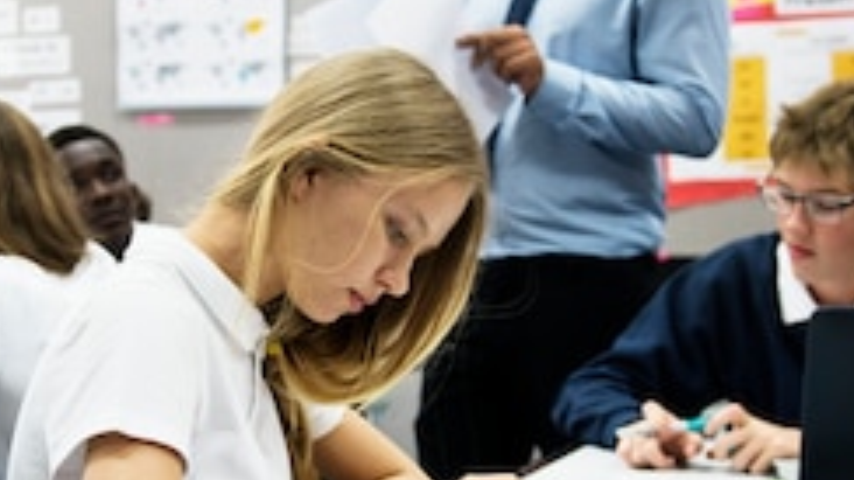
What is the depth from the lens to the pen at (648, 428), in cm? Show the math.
Edges: (614, 434), (705, 425)
Real span across the line of sight ~ 11.4 cm
Span in pixels = sqrt((705 - 614)**2 + (434 - 425)**2) = 91 px
Focal length ~ 1860 px
Depth = focal length * real span / span in pixels = 1860 * 11.4 / 91 = 233.0 cm
